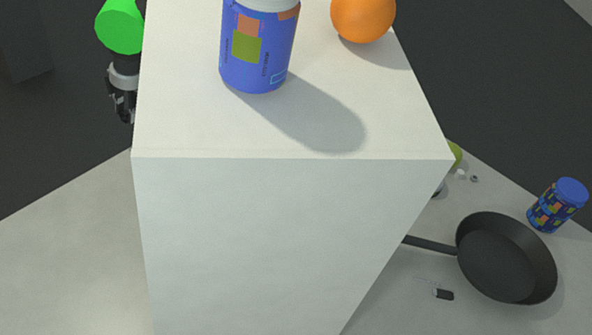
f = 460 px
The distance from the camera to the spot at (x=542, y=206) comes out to 44.5 in.
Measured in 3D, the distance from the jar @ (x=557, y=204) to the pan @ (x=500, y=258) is 7.4 in.
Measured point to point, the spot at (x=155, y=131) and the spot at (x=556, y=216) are 40.8 in apart.
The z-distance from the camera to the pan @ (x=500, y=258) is 42.7 in.
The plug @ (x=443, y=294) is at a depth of 39.0 in.
